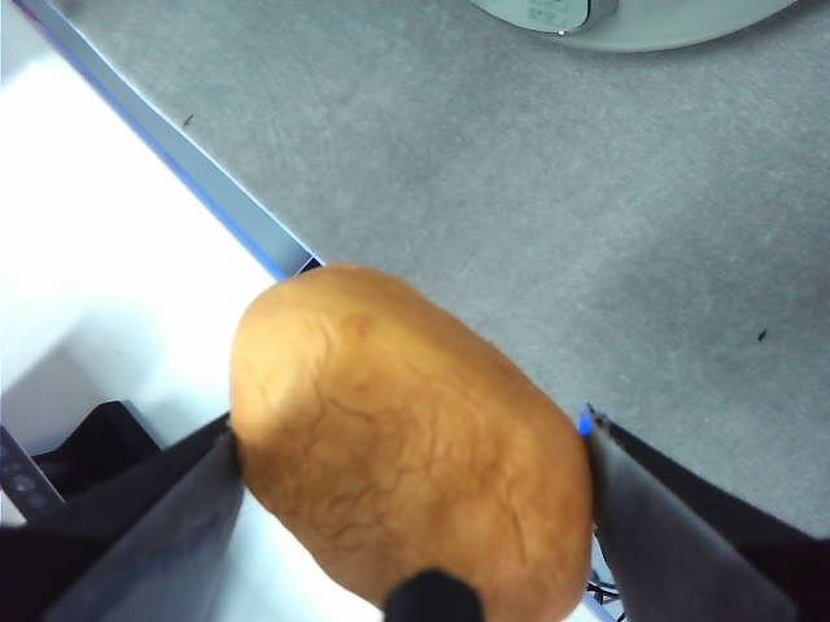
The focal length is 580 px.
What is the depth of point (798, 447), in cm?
29.1
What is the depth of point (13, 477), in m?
0.317
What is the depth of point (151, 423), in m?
0.372
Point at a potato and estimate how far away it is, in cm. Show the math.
Location: (409, 442)
Endpoints: (315, 557), (506, 358)
Size in pixels = √((506 − 315)² + (557 − 358)²) = 276 px
True size ≈ 5.0 cm
Depth = focal length × true size ÷ size in pixels = 580 × 5.0 ÷ 276 = 10.5 cm
